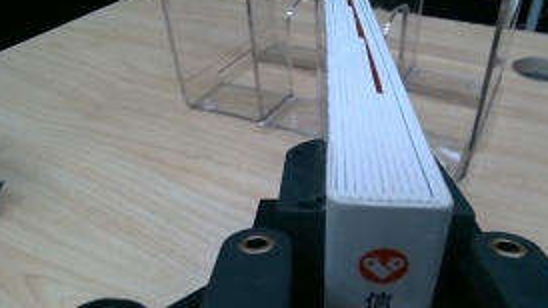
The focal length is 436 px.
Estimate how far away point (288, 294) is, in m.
0.062
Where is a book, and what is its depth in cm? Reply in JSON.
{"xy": [377, 124], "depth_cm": 8.4}
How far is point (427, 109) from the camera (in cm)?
36.3
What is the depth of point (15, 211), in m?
0.290
